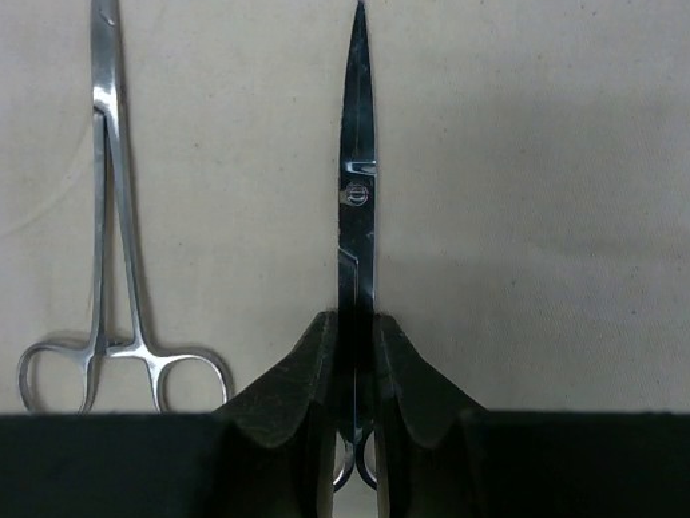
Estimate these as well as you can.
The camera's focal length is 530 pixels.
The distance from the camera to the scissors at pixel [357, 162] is 13.6 centimeters.
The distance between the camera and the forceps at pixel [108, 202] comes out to 15.3 centimeters.
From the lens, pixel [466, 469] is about 4.0 centimeters away.
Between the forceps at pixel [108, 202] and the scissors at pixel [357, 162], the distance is 7.4 centimeters.
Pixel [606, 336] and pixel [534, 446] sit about 11.7 centimeters from each other.
